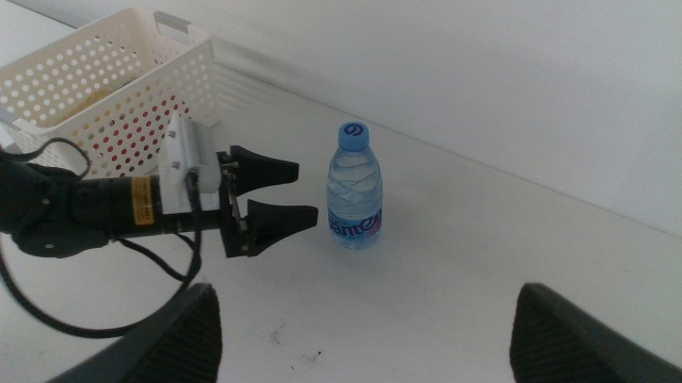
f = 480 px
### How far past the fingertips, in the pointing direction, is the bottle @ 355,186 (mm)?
382 millimetres.

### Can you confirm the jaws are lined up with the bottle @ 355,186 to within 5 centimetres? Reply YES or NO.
NO.

